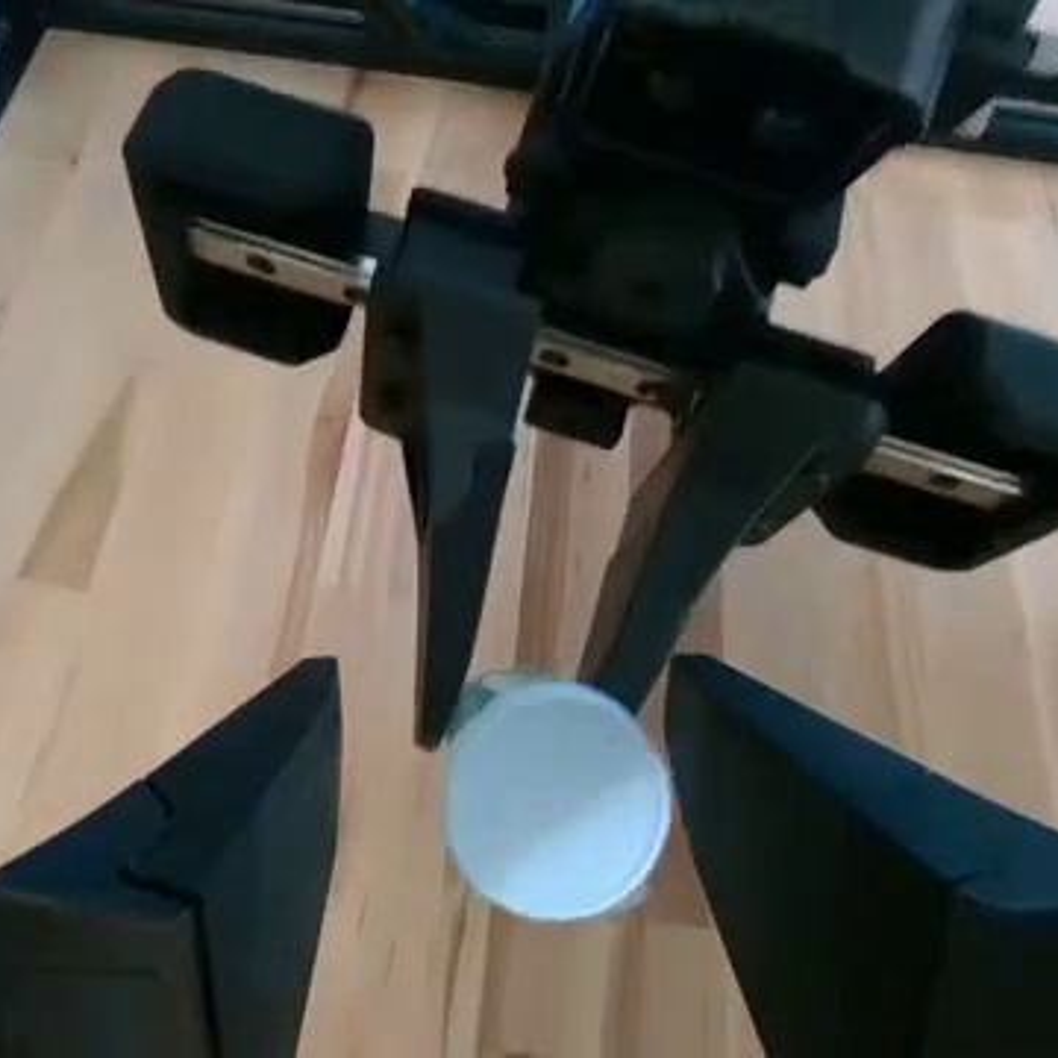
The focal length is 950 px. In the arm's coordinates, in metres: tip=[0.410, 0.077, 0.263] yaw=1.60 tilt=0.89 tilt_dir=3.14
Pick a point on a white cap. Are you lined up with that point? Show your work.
White cap: at (559, 789)
Where the gripper would land if lowered straight down: (521, 693)
Offset right in the image ≈ 0.005 m
Offset up in the image ≈ -0.010 m
Image right, in the arm's axes = (cos(yaw), sin(yaw)) = (cos(1.60), sin(1.60)) = (-0.029, 1.000)
Image up, in the arm's axes = (-sin(yaw), cos(yaw)) = (-1.000, -0.029)
Move = offset right · image right + offset up · image up = 0.005 · (-0.029, 1.000) + (-0.010) · (-1.000, -0.029) = (0.010, 0.005) m
Goal = tip + move = (0.410, 0.077) + (0.010, 0.005) = (0.420, 0.082) m
Distance to move = √(0.010² + 0.005²) = 0.011 m
Lined up (within 0.02 m)? 0.011 < 0.02, so yes
